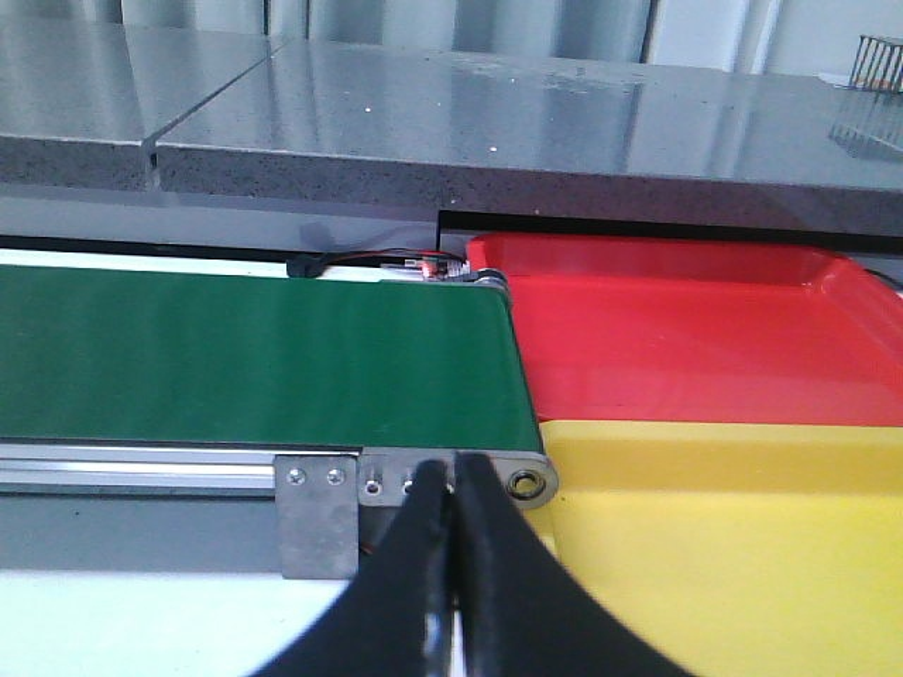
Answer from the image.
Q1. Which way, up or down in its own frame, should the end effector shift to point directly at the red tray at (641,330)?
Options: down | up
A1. down

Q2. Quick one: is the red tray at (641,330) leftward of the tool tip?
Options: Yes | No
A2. No

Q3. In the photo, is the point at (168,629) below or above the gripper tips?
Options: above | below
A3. below

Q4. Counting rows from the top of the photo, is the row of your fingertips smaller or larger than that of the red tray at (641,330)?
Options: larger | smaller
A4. larger

